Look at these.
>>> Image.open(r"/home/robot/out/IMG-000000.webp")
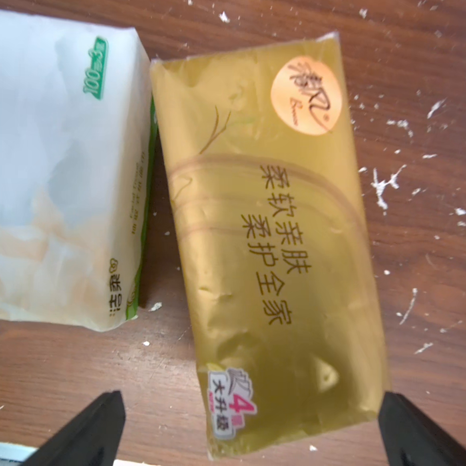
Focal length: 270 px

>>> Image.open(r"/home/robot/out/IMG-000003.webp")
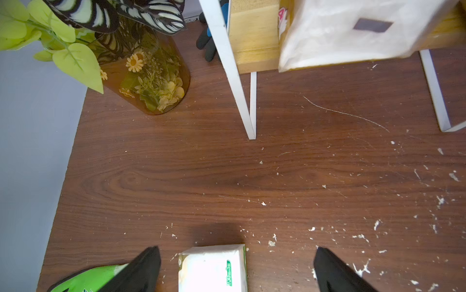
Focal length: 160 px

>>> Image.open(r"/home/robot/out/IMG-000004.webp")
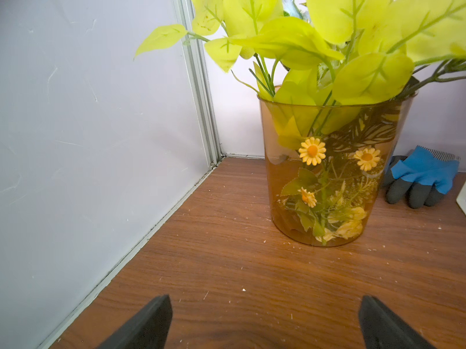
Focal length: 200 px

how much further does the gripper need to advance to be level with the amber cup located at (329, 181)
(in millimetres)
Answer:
126 mm.
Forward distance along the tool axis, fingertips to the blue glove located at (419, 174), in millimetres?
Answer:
247 mm.
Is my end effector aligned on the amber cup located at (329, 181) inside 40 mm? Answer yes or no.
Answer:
No.
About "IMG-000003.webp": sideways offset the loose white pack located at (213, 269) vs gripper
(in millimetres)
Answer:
Left 26 mm.
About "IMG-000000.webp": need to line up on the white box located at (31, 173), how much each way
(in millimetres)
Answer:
Left 91 mm, then up 61 mm.
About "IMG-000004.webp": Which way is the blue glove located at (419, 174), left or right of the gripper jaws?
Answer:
Right.
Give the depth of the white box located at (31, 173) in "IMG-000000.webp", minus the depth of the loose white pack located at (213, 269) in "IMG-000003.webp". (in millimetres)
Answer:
-93 mm.
